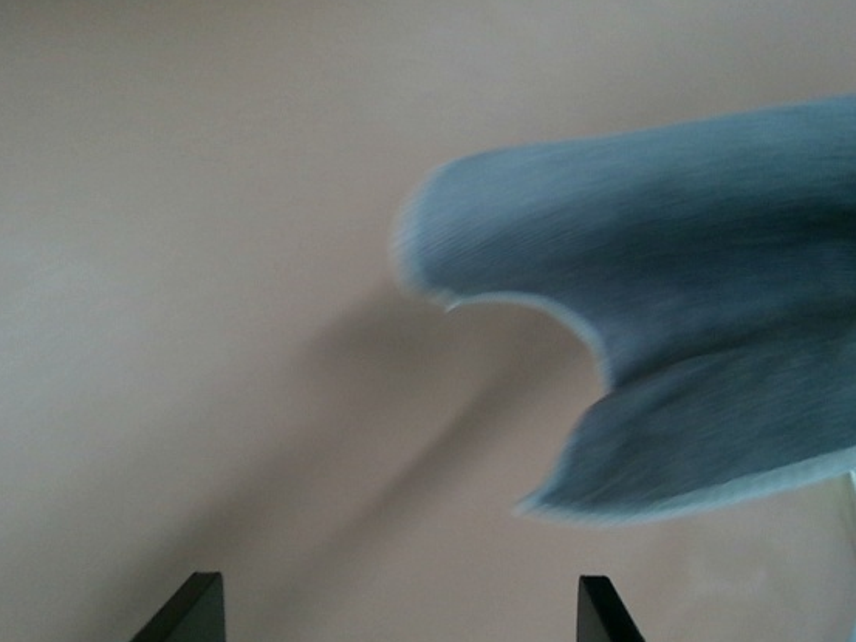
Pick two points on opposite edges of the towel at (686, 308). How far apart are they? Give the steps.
True size ≈ 14.8 cm
Edges: (658, 128), (716, 501)
Size in pixels = √((716 - 658)² + (501 - 128)²) = 377 px
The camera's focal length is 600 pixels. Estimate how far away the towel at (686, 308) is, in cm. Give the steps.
Distance = focal length · true size / size in pixels = 600 · 14.8 / 377 = 23.6 cm
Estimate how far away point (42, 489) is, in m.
0.383
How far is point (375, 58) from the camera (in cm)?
51.7
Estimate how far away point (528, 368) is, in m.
0.584
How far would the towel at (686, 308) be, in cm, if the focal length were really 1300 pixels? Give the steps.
Distance = focal length · true size / size in pixels = 1300 · 14.8 / 377 = 51.0 cm
